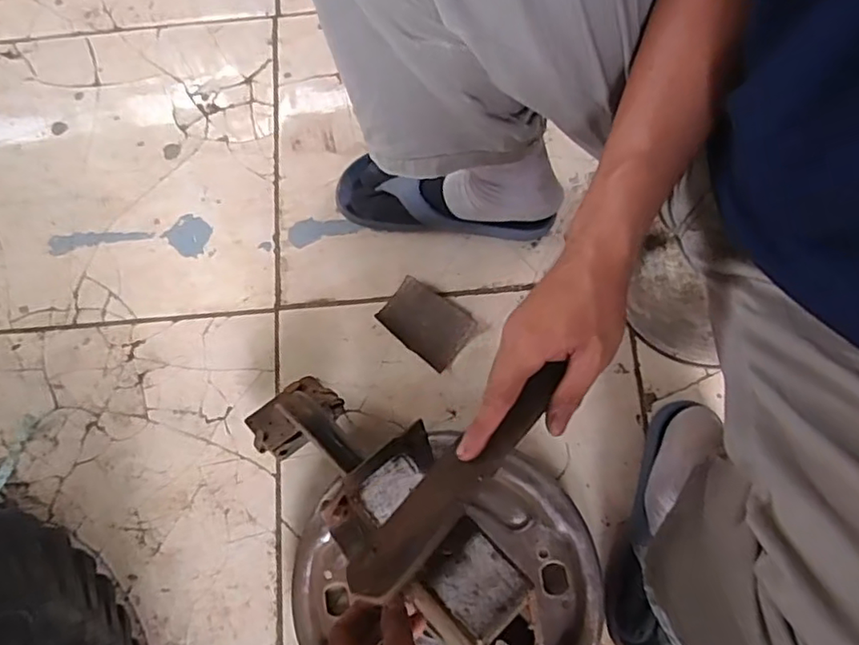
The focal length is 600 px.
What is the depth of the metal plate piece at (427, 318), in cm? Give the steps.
Endpoints: (393, 294), (462, 350)
Actual size ≈ 10.4 cm
Apparent size = √((462 − 393)² + (350 − 294)²) = 89 px
Distance = focal length × actual size ÷ apparent size = 600 × 10.4 ÷ 89 = 70.1 cm
